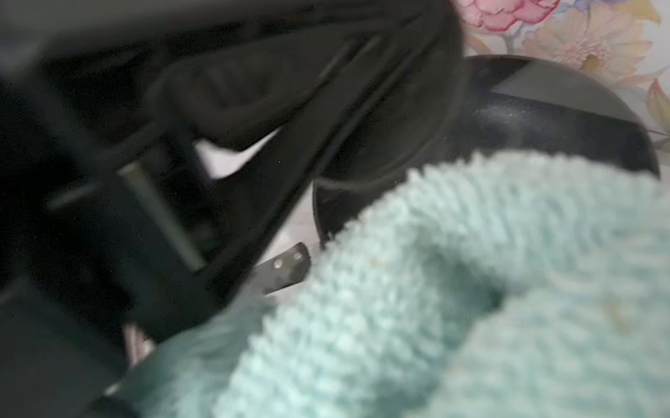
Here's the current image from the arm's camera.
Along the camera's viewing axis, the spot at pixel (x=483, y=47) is 548 mm out.
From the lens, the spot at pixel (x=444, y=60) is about 92 mm away.
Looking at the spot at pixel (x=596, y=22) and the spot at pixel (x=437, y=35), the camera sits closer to the spot at pixel (x=437, y=35).
